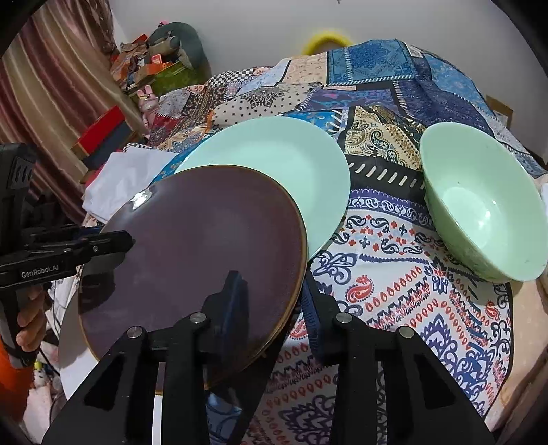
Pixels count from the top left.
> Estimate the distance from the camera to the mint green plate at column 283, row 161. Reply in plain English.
It's about 19.7 centimeters away.
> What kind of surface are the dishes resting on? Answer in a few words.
A patterned patchwork cloth
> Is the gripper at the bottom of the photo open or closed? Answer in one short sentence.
The gripper is open.
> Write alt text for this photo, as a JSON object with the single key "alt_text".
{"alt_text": "A large dark brown dish and mint green dishes on a patterned cloth, with black gripper fingers in the foreground."}
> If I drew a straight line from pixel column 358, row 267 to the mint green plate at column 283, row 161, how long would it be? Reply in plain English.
About 12.4 centimeters.
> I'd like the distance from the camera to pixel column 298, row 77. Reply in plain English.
Approximately 50.5 centimeters.
